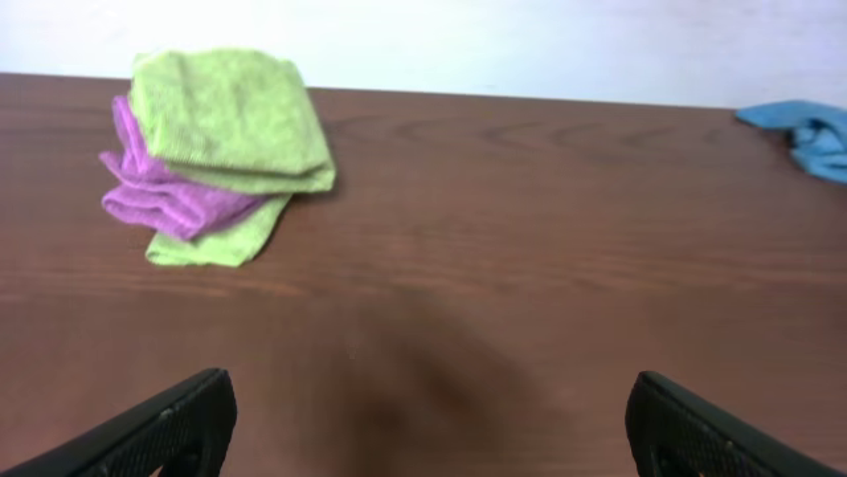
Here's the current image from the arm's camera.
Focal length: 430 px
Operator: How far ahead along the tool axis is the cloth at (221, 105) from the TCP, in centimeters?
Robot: 29cm
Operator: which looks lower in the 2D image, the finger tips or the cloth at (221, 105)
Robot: the finger tips
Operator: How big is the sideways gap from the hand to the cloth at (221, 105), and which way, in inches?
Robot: left 7in
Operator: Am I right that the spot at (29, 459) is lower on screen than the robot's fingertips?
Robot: yes
